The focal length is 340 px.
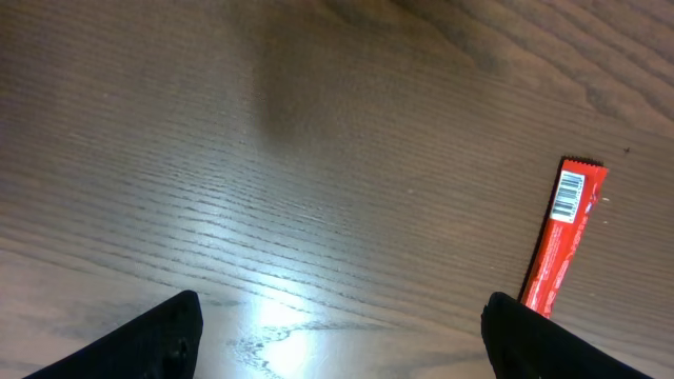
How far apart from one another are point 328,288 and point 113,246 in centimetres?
13.3

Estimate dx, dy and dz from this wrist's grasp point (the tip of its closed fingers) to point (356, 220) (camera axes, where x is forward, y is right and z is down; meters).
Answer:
(0.122, 0.011, -0.015)

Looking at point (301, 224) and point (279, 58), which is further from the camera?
point (301, 224)

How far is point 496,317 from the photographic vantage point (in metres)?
0.087

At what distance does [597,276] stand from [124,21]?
0.349m

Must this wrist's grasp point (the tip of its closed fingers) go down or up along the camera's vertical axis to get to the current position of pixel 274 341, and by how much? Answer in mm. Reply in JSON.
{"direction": "down", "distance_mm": 69}

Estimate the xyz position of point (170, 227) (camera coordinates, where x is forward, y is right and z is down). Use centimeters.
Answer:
(20.2, -10.1, 2.2)

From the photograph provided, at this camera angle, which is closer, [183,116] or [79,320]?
[183,116]

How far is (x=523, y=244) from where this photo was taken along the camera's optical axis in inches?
9.39

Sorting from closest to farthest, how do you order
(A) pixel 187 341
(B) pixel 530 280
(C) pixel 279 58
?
(A) pixel 187 341, (C) pixel 279 58, (B) pixel 530 280

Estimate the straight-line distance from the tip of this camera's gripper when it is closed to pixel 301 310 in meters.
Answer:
0.142

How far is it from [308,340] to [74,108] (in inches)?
7.73

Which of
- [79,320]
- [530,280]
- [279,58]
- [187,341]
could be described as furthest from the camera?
[530,280]

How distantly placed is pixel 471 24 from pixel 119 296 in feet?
0.875

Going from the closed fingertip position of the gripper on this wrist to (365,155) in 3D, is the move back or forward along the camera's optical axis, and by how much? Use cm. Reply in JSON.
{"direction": "forward", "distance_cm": 11.3}

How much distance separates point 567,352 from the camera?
0.203ft

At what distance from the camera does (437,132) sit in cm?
21.0

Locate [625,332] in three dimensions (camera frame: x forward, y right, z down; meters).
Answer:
(0.272, 0.229, 0.114)

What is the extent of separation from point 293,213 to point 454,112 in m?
0.116

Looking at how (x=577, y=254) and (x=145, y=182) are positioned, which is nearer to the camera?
(x=145, y=182)

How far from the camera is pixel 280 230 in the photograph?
0.212 meters

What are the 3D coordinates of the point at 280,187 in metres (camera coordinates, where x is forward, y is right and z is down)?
(0.206, -0.036, -0.001)

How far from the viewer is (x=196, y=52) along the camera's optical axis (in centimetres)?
18.2

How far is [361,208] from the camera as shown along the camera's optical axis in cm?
21.6

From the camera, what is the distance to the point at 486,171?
221 mm

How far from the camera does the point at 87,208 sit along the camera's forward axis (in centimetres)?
19.3

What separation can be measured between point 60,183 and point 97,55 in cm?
7.4
